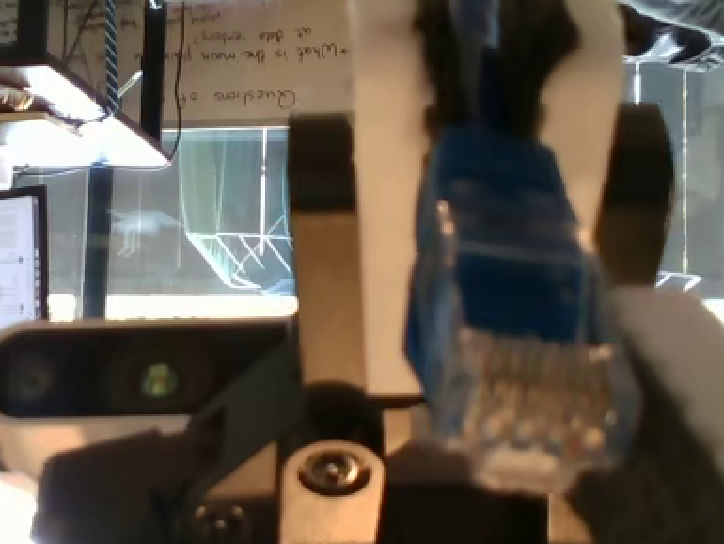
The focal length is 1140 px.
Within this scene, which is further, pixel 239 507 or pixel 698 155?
pixel 698 155

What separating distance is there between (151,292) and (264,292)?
0.932 ft

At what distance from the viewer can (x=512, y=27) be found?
3.71 inches

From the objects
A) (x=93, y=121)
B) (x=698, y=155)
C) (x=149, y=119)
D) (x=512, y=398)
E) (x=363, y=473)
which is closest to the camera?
(x=512, y=398)

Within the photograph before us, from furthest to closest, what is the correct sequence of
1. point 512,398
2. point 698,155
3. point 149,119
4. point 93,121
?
1. point 698,155
2. point 149,119
3. point 93,121
4. point 512,398

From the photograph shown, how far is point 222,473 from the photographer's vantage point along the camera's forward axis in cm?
11.5

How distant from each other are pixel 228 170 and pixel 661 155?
275.6cm

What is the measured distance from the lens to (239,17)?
8.188 ft

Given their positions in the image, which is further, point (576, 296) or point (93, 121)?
point (93, 121)

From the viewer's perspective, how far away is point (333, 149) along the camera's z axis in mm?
97

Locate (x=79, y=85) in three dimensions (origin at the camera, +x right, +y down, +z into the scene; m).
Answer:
(-0.426, -0.281, 1.722)

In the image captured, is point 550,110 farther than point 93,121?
No

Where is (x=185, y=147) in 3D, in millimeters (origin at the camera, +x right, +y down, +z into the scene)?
(-436, -306, 2816)

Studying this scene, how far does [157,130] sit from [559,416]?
2221 mm

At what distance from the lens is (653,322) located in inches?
3.66

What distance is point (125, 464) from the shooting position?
0.398 feet

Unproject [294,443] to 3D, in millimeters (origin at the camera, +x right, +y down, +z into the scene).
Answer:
(-7, 17, 112)

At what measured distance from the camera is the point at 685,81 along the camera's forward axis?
10.135ft

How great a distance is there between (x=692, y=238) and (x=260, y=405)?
3033 mm

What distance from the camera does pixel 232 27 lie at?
2498mm

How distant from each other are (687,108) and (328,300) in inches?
122.80

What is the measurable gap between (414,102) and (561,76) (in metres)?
0.012

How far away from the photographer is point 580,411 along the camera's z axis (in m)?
0.077
